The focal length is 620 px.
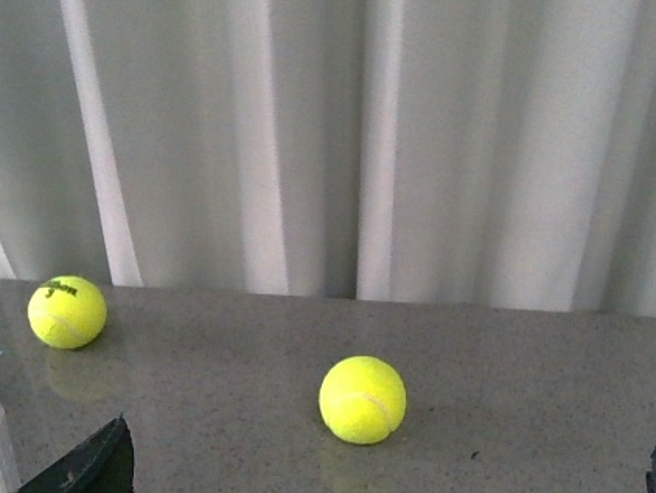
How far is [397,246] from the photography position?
0.643 meters

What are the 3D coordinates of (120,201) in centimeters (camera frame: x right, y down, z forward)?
(-21.4, -4.5, 64.4)

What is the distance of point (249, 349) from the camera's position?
0.596m

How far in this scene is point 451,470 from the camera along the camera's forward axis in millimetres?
449

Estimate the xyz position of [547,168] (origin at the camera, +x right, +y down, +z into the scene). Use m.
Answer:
(0.213, -0.074, 0.607)

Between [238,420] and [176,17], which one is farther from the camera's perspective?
[176,17]

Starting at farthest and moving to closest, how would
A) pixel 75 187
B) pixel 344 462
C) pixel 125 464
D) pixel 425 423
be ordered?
1. pixel 75 187
2. pixel 425 423
3. pixel 344 462
4. pixel 125 464

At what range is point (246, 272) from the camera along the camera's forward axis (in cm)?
69.7

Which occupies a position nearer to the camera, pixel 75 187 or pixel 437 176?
pixel 437 176

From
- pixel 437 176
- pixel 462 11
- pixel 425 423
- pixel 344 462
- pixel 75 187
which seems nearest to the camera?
pixel 344 462

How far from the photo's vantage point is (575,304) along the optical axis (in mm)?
686

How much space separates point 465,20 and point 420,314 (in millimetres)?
289

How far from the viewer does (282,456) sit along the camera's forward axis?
460 millimetres

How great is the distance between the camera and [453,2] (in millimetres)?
549

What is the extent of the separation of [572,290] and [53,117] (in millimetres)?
575

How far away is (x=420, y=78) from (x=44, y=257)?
1.521 ft

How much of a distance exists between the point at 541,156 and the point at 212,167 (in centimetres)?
32.8

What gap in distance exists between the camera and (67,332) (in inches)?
22.26

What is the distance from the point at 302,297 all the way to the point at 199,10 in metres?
0.306

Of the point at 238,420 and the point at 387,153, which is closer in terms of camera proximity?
the point at 238,420

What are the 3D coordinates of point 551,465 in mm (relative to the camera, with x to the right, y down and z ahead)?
(170, 167, 457)

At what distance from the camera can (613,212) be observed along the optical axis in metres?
0.646

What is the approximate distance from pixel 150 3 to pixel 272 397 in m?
0.365
